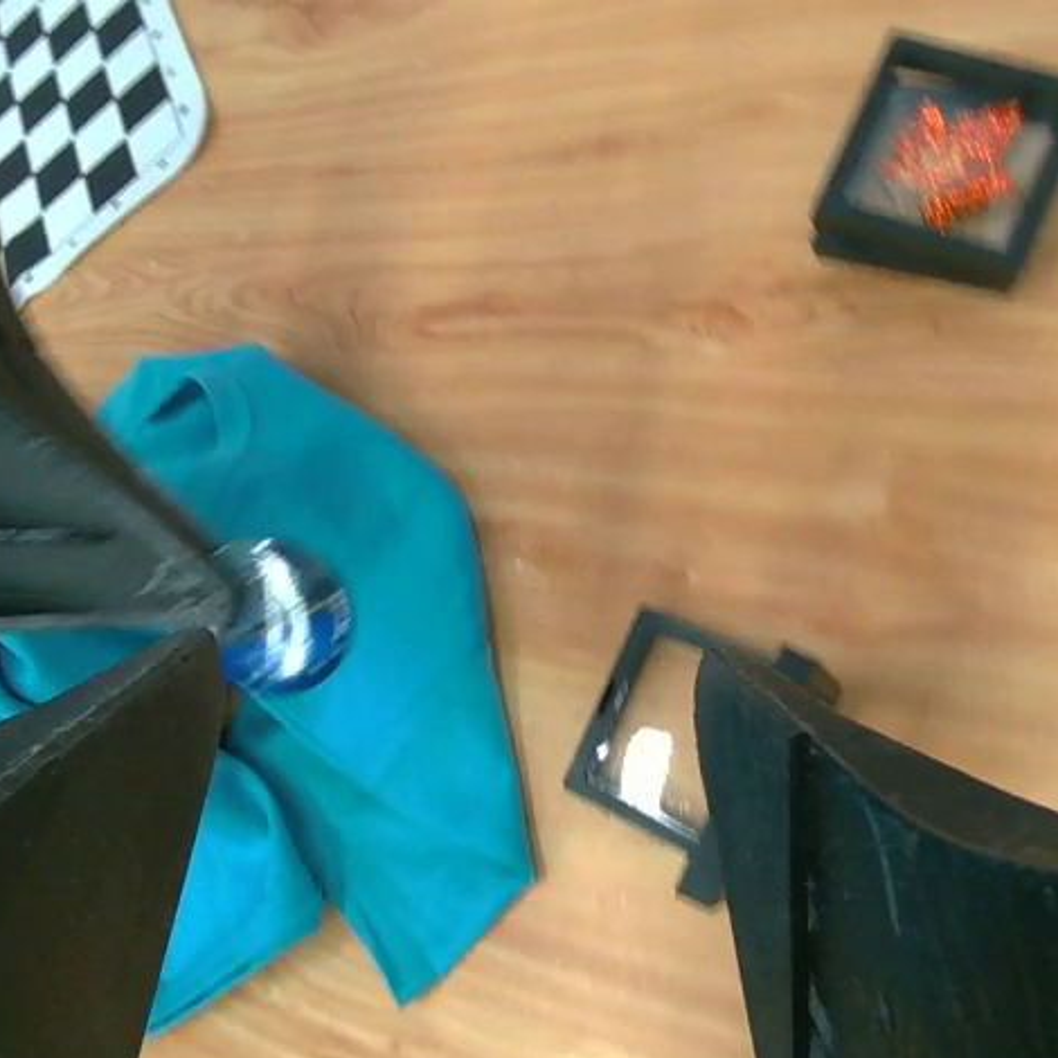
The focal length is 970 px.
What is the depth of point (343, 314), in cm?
45.6
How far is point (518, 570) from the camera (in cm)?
37.7
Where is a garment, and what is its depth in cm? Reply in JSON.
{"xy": [365, 786], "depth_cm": 35.5}
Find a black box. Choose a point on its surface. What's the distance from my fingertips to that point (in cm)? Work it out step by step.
Where the fingertips would meet: pixel (453, 652), depth: about 14.9 cm
Black box: pixel (948, 167), depth: about 32.4 cm
Forward = object depth - fingertip depth = 32.4 - 14.9 = 17.5 cm
Right of the fingertips: about 16.0 cm
Down from the fingertips: about -14.2 cm
Straight-line distance = sqrt(forward^2 + right^2 + down^2) = sqrt(17.5^2 + 16.0^2 + (-14.2)^2) = 27.6 cm
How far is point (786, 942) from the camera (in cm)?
10.0
